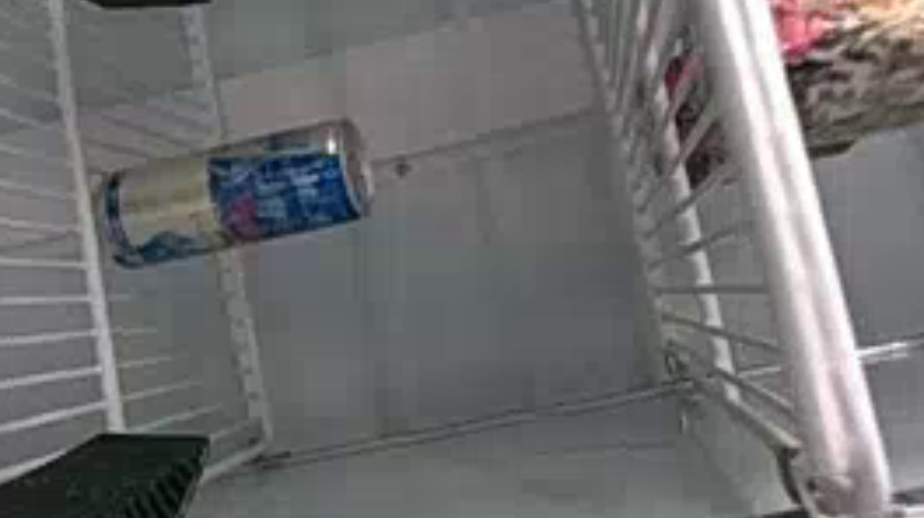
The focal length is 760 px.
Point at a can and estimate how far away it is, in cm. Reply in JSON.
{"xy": [274, 187], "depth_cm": 36.8}
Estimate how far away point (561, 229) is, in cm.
53.1
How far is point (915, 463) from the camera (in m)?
0.223
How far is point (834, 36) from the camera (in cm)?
19.7
